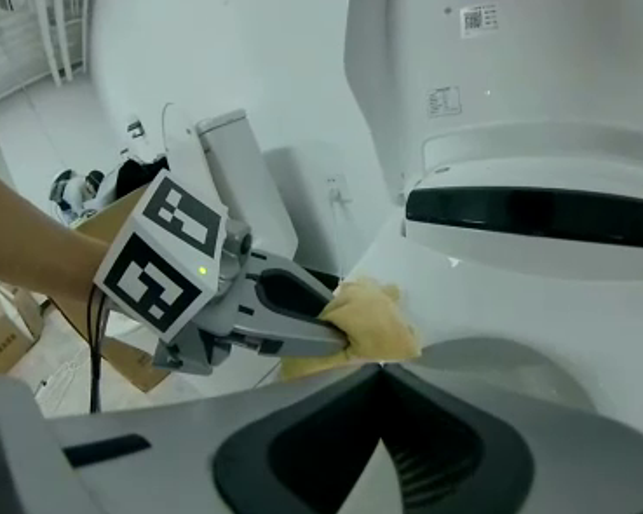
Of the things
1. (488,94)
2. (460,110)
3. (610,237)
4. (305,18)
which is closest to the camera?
(610,237)

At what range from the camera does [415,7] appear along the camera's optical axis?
23.9 centimetres

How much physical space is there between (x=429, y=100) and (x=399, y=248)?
7.75 inches

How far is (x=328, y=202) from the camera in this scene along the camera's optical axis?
74.8cm

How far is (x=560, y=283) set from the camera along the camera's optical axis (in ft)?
0.572

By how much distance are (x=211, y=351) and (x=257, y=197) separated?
22.61 inches

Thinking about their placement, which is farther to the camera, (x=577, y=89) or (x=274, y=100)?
(x=274, y=100)

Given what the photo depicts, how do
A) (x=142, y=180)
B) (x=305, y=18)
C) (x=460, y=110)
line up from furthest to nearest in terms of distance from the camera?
(x=142, y=180), (x=305, y=18), (x=460, y=110)

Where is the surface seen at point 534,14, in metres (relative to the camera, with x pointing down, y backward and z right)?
(-0.257, -0.152, 0.208)

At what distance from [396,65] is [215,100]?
0.809m

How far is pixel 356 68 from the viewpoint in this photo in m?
0.278

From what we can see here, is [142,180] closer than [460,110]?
No

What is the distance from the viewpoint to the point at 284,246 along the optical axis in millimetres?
811

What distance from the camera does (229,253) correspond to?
0.199 m

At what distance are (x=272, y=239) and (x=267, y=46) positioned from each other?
52.0 centimetres

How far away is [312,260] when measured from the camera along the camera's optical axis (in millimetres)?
986

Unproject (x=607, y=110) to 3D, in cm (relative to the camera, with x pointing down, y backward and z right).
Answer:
(-14.6, -14.2, 27.5)

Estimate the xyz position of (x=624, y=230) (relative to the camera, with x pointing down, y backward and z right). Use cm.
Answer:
(-1.7, -12.9, 24.7)

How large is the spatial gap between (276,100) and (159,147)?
1371mm

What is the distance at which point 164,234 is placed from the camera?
0.467 feet

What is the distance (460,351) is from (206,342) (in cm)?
22.0

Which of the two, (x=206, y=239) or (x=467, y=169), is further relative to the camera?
(x=467, y=169)

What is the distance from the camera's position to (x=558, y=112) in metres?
0.182
